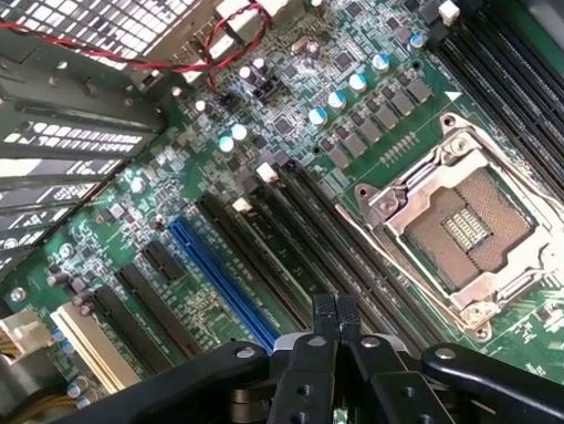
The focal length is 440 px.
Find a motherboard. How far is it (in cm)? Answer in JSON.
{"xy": [390, 81], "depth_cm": 22.2}
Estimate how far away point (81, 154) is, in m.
0.194
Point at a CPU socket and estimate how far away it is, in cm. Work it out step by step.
Location: (468, 230)
Opposite edges: (413, 167), (531, 286)
Size in pixels = sqrt((531 - 413)^2 + (286 - 167)^2) = 168 px
Physical size: about 8.2 cm
Distance from the camera = focal length * physical size / size in pixels = 440 * 8.2 / 168 = 21.5 cm
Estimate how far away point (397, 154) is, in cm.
22.3
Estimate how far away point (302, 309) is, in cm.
22.9
